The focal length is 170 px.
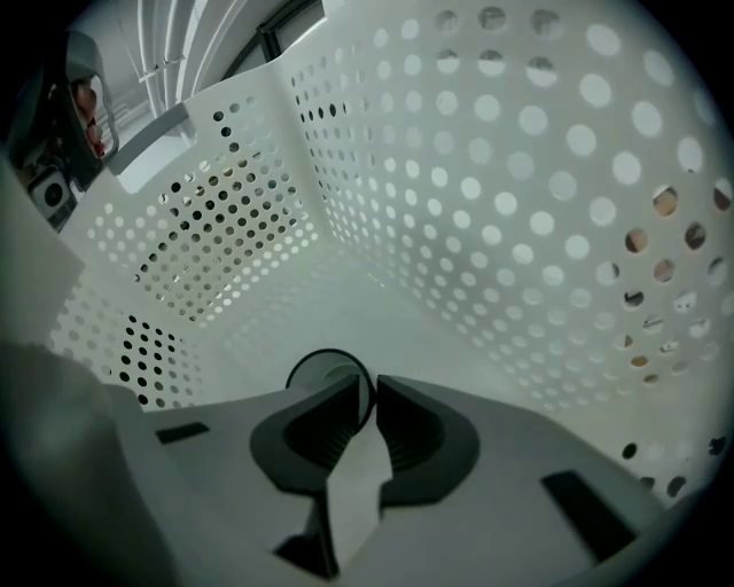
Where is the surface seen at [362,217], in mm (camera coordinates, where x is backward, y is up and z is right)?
(-141, 59, -5)

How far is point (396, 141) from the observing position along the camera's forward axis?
7.4 centimetres

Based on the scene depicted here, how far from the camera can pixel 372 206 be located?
12.4 cm

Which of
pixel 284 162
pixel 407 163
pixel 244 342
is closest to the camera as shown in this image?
pixel 407 163

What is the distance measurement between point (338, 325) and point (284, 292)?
0.08 meters

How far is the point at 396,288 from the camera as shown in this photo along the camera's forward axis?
170 millimetres

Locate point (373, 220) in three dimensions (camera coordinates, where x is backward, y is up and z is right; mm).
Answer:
(-134, 53, 4)

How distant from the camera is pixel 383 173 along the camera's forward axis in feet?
0.31

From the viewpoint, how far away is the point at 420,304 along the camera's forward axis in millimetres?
156

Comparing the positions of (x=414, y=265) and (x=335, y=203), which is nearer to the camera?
(x=414, y=265)

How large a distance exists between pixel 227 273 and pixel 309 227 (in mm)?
108

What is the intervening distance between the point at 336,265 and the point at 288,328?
90 millimetres

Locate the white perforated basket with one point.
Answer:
(516, 172)

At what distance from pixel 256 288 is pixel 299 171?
0.14m

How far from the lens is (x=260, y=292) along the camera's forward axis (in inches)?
7.59

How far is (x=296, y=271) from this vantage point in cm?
20.4

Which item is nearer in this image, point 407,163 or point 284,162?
point 407,163

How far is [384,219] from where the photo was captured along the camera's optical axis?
0.400 ft
